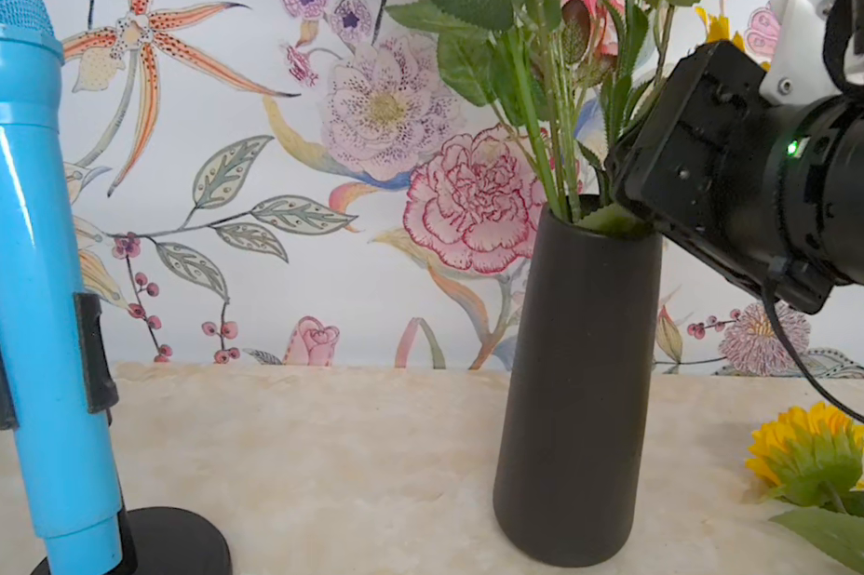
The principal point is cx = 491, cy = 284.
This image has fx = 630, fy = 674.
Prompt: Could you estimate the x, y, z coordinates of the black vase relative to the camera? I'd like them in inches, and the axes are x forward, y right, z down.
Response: [14.0, 1.9, 2.4]

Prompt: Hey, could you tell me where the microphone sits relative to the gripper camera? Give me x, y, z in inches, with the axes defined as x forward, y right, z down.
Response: [9.6, -7.2, -0.9]

